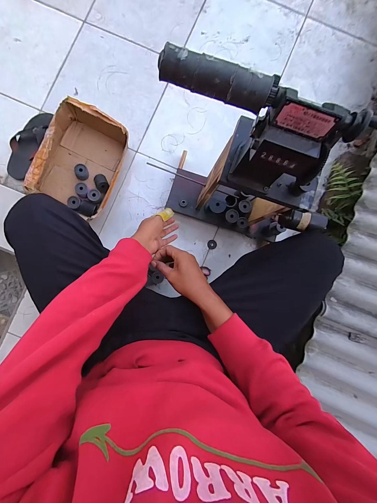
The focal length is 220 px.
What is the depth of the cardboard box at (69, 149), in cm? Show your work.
Endpoints: (100, 110), (59, 201)
Actual span ~ 34.8 cm
Span in the image = sqrt((100 - 59)**2 + (201 - 110)**2) = 100 px
Depth = focal length * actual span / span in the image = 220 * 34.8 / 100 = 76.6 cm
